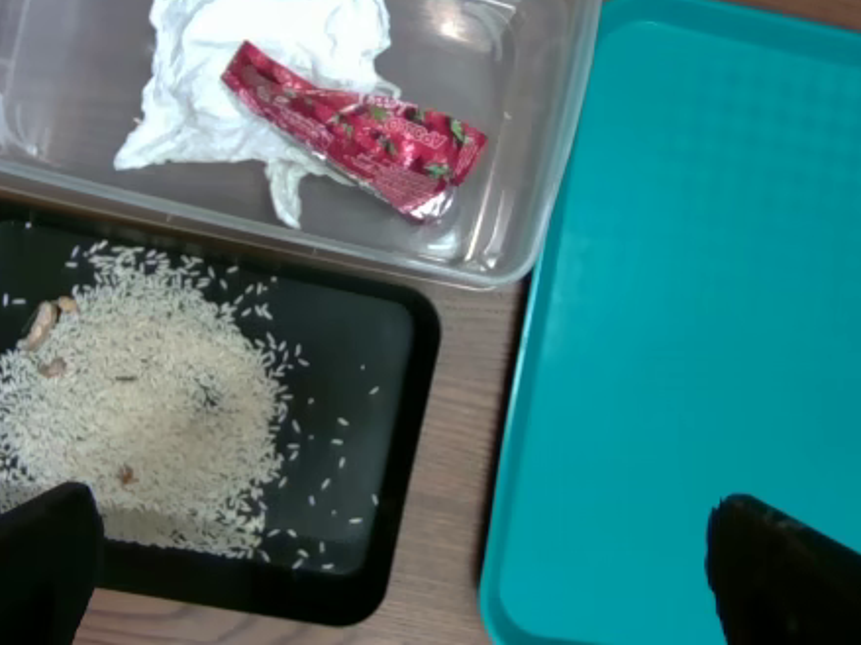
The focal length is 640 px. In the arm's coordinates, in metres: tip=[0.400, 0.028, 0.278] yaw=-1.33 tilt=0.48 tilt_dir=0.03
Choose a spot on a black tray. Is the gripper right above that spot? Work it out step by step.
Black tray: pixel (363, 322)
Spot straight below the gripper: (355, 357)
Offset right in the picture ≈ 0.004 m
Offset up in the picture ≈ 0.021 m
Picture right, in the arm's axes = (cos(yaw), sin(yaw)) = (cos(-1.33), sin(-1.33)) = (0.238, -0.971)
Picture up, in the arm's axes = (-sin(yaw), cos(yaw)) = (0.971, 0.238)
Move = offset right · picture right + offset up · picture up = 0.004 · (0.238, -0.971) + 0.021 · (0.971, 0.238) = (0.021, 0.001) m
New position = tip + move = (0.400, 0.028) + (0.021, 0.001) = (0.421, 0.029) m
Length of the move = √(0.021² + 0.001²) = 0.021 m
Lined up (within 0.02 m)? 0.021 ≥ 0.02, so no
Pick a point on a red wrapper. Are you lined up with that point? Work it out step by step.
Red wrapper: pixel (403, 148)
Spot straight below the gripper: (355, 357)
Offset right in the picture ≈ 0.022 m
Offset up in the picture ≈ 0.115 m
Picture right, in the arm's axes = (cos(yaw), sin(yaw)) = (cos(-1.33), sin(-1.33)) = (0.238, -0.971)
Picture up, in the arm's axes = (-sin(yaw), cos(yaw)) = (0.971, 0.238)
Move = offset right · picture right + offset up · picture up = 0.022 · (0.238, -0.971) + 0.115 · (0.971, 0.238) = (0.117, 0.006) m
New position = tip + move = (0.400, 0.028) + (0.117, 0.006) = (0.517, 0.034) m
Length of the move = √(0.117² + 0.006²) = 0.117 m
Lined up (within 0.02 m)? 0.117 ≥ 0.02, so no
